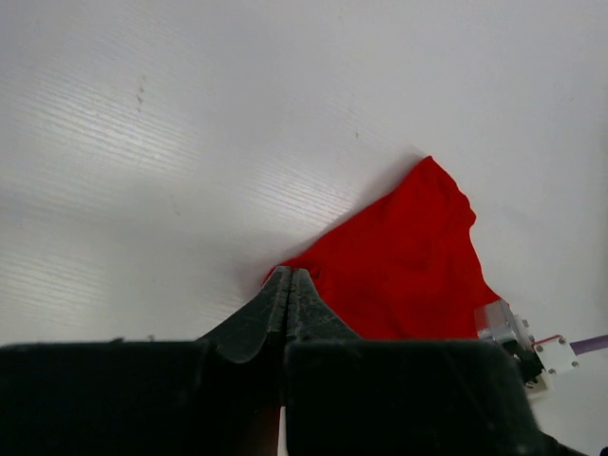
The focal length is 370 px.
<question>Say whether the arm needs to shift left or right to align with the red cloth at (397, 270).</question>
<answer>right</answer>
